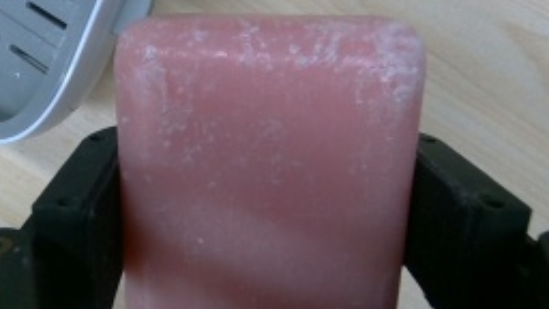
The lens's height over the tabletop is 7.5 inches.
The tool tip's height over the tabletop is 3.2 inches.
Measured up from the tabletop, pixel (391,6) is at 0.0 inches.
